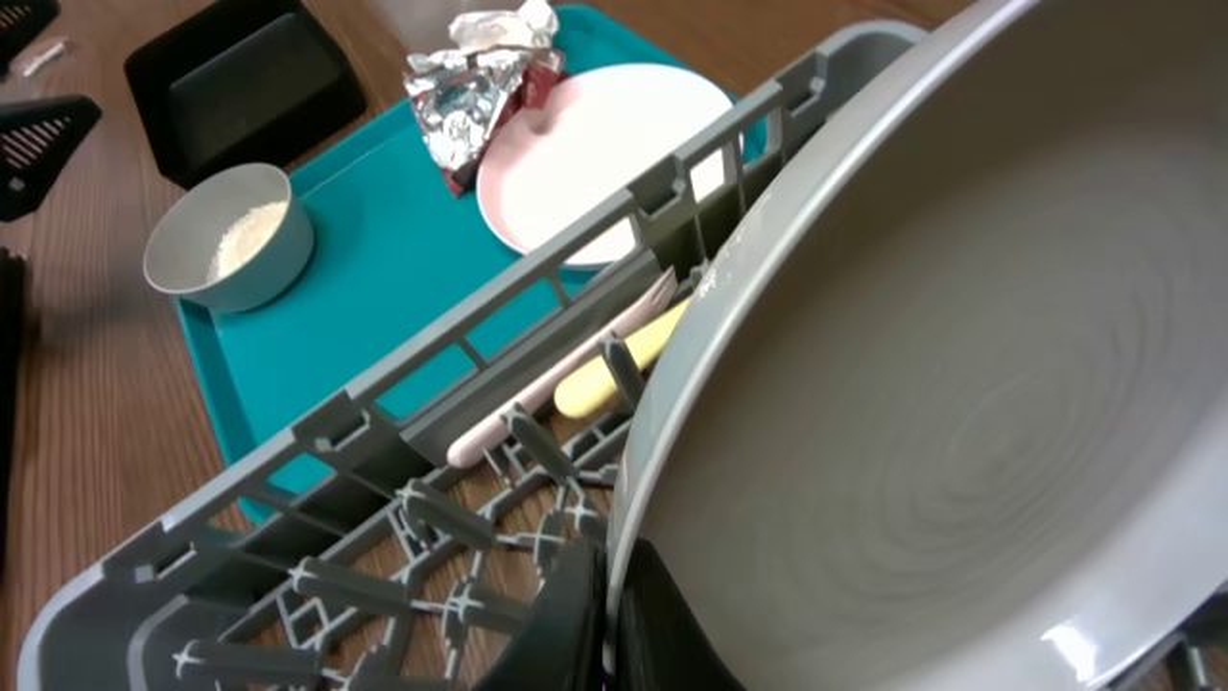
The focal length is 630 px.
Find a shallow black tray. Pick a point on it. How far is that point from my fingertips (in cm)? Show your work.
Where the fingertips would meet: at (607, 571), depth ≈ 9.5 cm
Shallow black tray: at (240, 79), depth ≈ 64.6 cm
Forward = object depth - fingertip depth = 64.6 - 9.5 = 55.1 cm
Right of the fingertips ≈ -38.5 cm
Down from the fingertips ≈ -31.1 cm
Distance = √(forward² + right² + down²) = √(55.1² + (-38.5)² + (-31.1)²) = 74.1 cm
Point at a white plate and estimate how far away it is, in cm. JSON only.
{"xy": [628, 108], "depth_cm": 46.5}
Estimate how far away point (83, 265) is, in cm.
55.2
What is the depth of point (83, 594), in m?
0.267
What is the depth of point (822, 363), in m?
0.116
